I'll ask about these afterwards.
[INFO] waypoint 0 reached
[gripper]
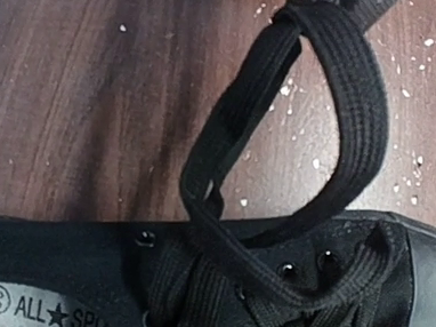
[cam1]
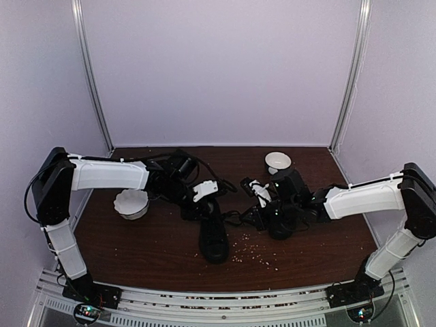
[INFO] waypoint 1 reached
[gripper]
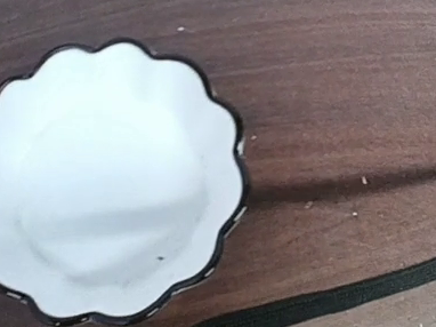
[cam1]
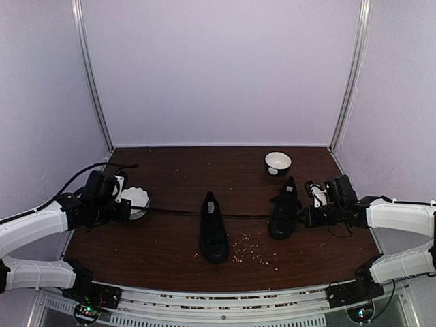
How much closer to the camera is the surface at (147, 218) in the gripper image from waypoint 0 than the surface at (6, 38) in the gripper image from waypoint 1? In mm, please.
69 mm
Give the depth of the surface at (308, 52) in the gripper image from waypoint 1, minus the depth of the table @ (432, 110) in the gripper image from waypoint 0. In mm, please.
43 mm
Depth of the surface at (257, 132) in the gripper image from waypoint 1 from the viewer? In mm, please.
Roughly 226 mm
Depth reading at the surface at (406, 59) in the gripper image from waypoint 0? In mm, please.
Roughly 211 mm
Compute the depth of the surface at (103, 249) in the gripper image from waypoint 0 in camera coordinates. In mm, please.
Roughly 121 mm
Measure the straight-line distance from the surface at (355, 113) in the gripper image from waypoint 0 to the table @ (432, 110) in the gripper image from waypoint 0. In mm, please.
Roughly 173 mm
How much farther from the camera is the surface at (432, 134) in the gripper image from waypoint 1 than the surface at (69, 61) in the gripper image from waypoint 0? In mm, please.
52 mm
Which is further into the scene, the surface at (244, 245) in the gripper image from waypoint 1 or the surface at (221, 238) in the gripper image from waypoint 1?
The surface at (244, 245) in the gripper image from waypoint 1
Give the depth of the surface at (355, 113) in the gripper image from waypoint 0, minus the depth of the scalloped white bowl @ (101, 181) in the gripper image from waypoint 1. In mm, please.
-134 mm
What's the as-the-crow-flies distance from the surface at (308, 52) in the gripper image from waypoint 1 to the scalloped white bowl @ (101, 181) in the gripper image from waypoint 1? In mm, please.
Roughly 158 mm
